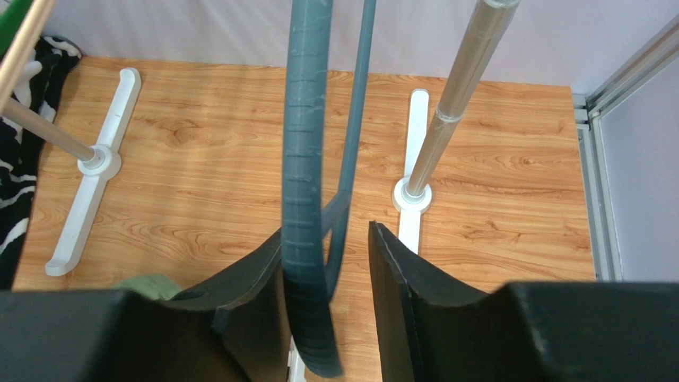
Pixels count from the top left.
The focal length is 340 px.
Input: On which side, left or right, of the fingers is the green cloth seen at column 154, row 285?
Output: left
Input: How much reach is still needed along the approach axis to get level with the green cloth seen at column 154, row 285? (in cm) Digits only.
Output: 8.0
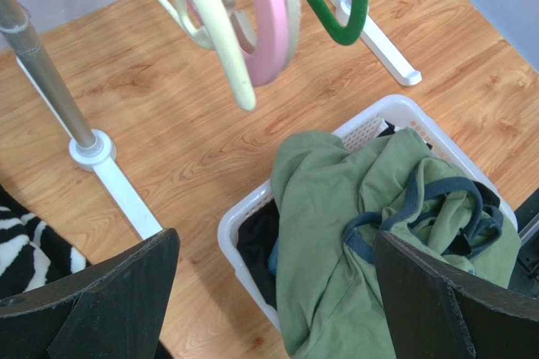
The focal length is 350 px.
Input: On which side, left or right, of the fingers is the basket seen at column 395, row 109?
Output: right
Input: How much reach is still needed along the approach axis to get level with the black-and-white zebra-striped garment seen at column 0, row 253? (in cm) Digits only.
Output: 10.2
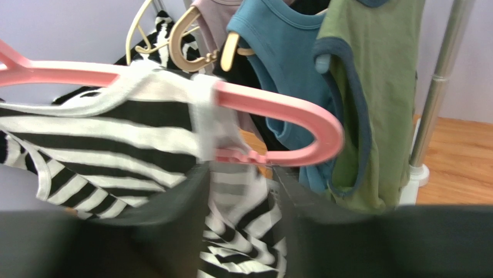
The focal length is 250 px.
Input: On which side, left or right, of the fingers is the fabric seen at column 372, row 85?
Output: right
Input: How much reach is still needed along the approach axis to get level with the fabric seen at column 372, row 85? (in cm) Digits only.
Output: 17.9
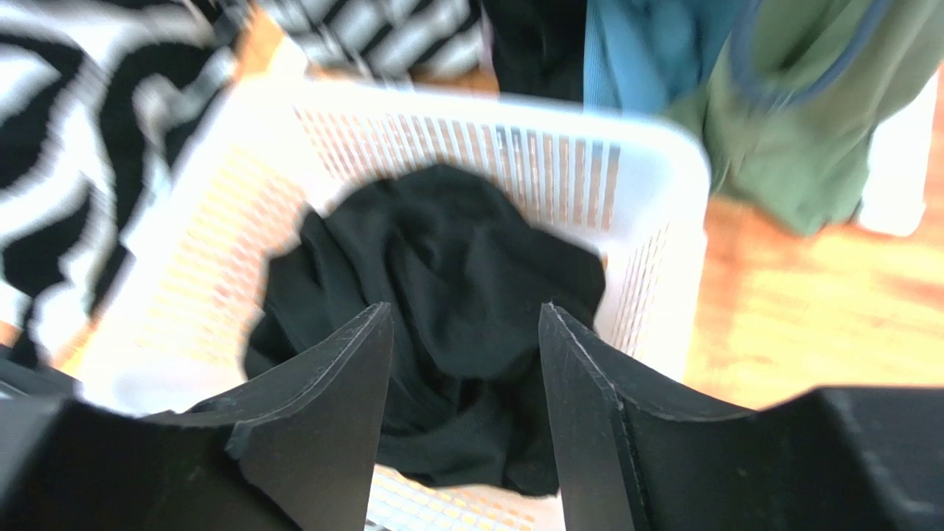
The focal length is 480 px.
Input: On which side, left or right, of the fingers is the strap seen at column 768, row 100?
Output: right
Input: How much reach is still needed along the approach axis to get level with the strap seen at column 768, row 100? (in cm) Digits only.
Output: 11.7
